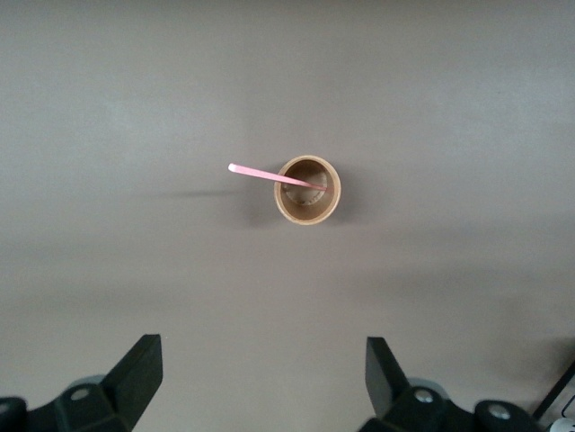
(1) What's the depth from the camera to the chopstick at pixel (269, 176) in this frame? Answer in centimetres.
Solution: 40.6
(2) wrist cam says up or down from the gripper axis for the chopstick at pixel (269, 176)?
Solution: up
